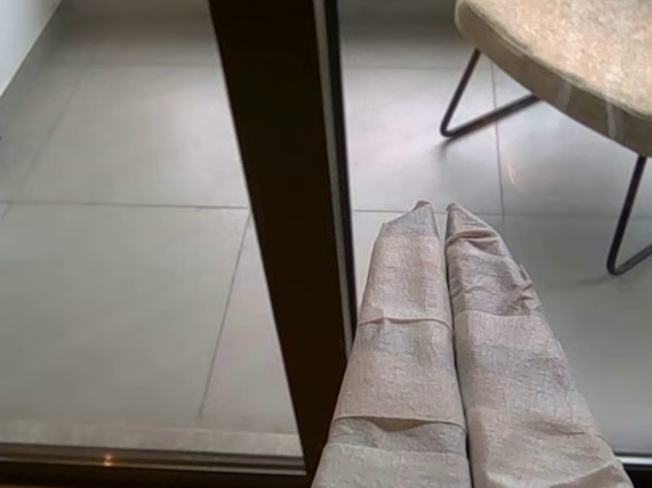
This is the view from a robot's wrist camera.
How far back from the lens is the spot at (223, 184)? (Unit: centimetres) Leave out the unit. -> 171.2
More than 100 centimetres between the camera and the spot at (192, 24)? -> yep
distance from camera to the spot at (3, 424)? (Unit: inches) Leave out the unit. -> 53.4
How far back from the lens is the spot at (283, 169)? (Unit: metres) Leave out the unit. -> 0.725
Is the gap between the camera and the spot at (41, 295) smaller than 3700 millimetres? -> yep
